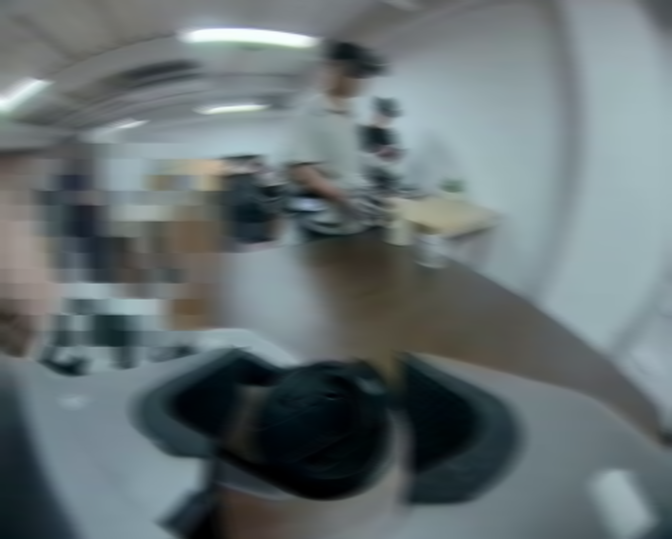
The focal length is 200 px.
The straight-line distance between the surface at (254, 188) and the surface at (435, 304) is 2.16 meters.
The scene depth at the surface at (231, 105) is 3.38 meters.
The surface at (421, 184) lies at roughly 1.85 meters from the camera.
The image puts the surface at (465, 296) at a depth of 0.48 meters.
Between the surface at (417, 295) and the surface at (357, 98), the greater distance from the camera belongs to the surface at (357, 98).
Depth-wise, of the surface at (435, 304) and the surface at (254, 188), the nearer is the surface at (435, 304).
